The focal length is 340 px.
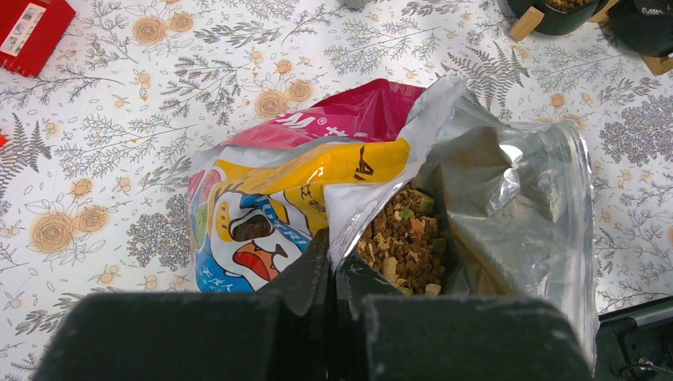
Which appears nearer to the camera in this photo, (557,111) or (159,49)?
(159,49)

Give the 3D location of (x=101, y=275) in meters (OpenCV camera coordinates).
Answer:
(-0.256, 0.088, 0.366)

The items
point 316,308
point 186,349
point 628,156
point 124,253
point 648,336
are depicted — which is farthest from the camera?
point 628,156

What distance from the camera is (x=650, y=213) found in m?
0.45

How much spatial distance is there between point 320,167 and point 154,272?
312 mm

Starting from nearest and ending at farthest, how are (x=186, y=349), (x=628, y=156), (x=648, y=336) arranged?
(x=186, y=349)
(x=648, y=336)
(x=628, y=156)

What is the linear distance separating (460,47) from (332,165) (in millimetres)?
411

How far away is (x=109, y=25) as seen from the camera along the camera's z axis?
16.64 inches

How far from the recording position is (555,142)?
0.714 feet

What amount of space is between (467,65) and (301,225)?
41.0cm

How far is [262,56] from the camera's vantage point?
0.43m

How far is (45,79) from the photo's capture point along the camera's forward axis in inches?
15.79

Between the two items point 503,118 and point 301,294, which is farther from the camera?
point 503,118

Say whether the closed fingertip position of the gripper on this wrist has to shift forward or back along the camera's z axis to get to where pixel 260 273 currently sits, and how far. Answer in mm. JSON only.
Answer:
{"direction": "forward", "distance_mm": 25}

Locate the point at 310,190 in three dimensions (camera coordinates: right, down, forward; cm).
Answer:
(-1.2, -0.2, 14.6)

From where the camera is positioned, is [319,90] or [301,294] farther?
[319,90]

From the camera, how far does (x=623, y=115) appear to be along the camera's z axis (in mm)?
474

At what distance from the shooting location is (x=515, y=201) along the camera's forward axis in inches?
8.97

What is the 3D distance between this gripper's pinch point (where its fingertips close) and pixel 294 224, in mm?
20

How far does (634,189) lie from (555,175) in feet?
1.16

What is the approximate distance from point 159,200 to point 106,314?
0.40 m

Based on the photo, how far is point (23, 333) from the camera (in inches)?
13.70

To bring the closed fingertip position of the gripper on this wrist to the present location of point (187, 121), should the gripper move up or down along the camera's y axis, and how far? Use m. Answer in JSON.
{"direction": "up", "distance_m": 0.106}

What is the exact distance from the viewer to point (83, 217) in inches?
14.80

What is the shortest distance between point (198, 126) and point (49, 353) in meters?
0.41

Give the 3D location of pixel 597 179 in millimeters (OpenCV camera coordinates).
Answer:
(345, -19, 450)

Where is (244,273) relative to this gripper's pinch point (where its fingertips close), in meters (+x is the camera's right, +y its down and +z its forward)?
(-0.047, 0.022, 0.028)
